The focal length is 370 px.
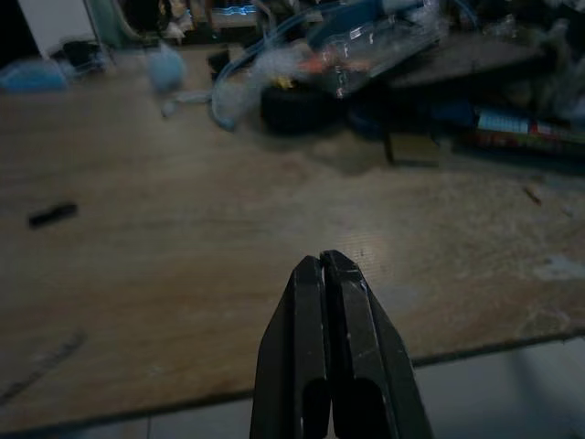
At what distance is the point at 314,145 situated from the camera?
346 millimetres

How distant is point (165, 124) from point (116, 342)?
265mm

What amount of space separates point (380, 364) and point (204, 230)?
20.1 cm

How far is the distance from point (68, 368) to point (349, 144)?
0.880 feet

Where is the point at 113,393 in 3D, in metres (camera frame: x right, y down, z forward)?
(-0.082, 0.078, 0.166)

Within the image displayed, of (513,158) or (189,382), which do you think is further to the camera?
(513,158)

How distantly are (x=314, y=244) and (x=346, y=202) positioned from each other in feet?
0.171

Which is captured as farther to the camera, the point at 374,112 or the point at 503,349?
the point at 374,112

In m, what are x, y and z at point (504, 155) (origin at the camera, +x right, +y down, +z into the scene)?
(0.176, -0.054, 0.321)

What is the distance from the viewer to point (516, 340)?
18.2cm

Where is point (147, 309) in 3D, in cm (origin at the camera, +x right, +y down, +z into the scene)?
(-8.1, 4.9, 20.1)

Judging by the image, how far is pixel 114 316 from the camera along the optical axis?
0.649 feet

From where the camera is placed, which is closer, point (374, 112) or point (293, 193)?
point (293, 193)

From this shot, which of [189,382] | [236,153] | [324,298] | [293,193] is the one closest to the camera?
[324,298]

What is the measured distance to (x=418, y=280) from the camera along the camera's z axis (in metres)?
0.213

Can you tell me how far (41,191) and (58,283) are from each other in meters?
0.117

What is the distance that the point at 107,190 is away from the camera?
0.295 m

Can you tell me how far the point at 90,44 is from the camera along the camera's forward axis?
58.8cm

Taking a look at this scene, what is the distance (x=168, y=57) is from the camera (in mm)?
477

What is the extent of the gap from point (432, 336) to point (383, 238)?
7.4cm

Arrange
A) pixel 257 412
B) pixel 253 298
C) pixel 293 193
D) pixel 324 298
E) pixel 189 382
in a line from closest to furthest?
pixel 257 412
pixel 324 298
pixel 189 382
pixel 253 298
pixel 293 193

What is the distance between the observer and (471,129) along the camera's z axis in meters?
0.333

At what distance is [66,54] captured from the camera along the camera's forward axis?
22.36 inches
